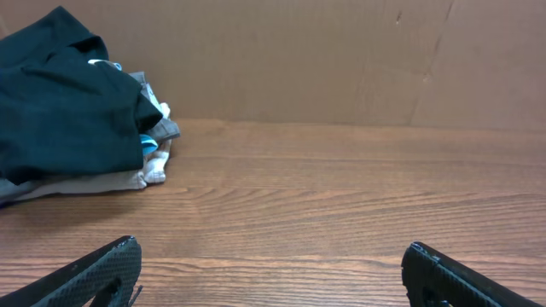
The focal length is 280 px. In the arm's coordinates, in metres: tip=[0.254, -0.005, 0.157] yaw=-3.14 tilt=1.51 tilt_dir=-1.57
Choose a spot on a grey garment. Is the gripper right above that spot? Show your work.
Grey garment: at (164, 132)
Going straight down, the gripper lands: below the image
Gap right in the image: about -0.153 m
Gap up in the image: about 0.297 m
Image right, in the arm's axes = (cos(yaw), sin(yaw)) = (cos(-3.14), sin(-3.14)) = (-1.000, -0.002)
Image up, in the arm's axes = (-sin(yaw), cos(yaw)) = (0.002, -1.000)
Move = gap right * image right + gap up * image up = -0.153 * (-1.000, -0.002) + 0.297 * (0.002, -1.000) = (0.154, -0.297) m
New position = tip + move = (0.254, -0.005) + (0.154, -0.297) = (0.408, -0.302) m
Length of the move = sqrt(0.154^2 + (-0.297)^2) = 0.335 m
Lined up (within 0.02 m)? 0.335 >= 0.02, so no
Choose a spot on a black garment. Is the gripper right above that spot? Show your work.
Black garment: at (77, 112)
Going straight down, the gripper lands: below the image
Gap right in the image: about -0.216 m
Gap up in the image: about 0.221 m
Image right, in the arm's axes = (cos(yaw), sin(yaw)) = (cos(-3.14), sin(-3.14)) = (-1.000, -0.002)
Image up, in the arm's axes = (-sin(yaw), cos(yaw)) = (0.002, -1.000)
Move = gap right * image right + gap up * image up = -0.216 * (-1.000, -0.002) + 0.221 * (0.002, -1.000) = (0.216, -0.221) m
New position = tip + move = (0.254, -0.005) + (0.216, -0.221) = (0.470, -0.226) m
Length of the move = sqrt(0.216^2 + (-0.221)^2) = 0.309 m
Lined up (within 0.02 m)? 0.309 >= 0.02, so no
